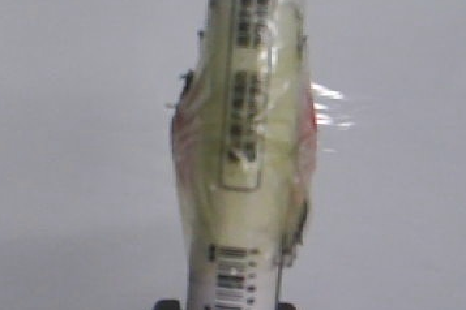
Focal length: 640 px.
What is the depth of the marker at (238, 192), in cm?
9.0
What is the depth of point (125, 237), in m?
0.232
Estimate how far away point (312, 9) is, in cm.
23.9
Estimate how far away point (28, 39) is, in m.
0.219
